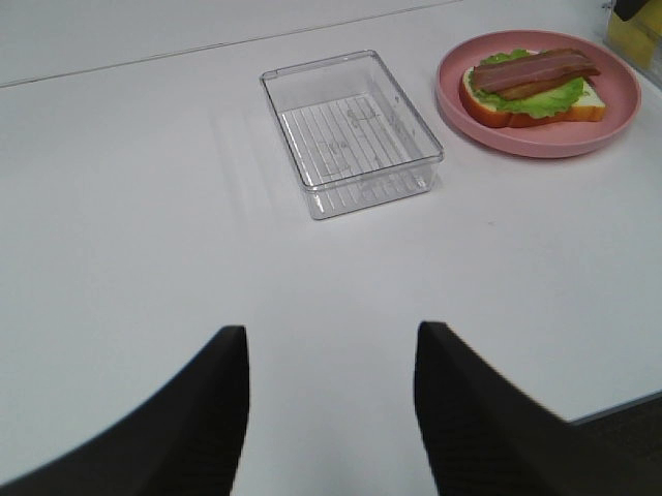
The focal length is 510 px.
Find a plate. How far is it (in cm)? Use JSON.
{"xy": [557, 140], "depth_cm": 52.6}
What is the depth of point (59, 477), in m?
0.062
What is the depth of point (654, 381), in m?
0.362
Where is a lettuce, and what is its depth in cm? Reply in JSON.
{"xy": [554, 100], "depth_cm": 53.4}
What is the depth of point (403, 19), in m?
0.712
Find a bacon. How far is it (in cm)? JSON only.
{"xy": [520, 78], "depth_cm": 54.6}
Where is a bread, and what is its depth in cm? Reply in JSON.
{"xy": [590, 107], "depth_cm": 53.0}
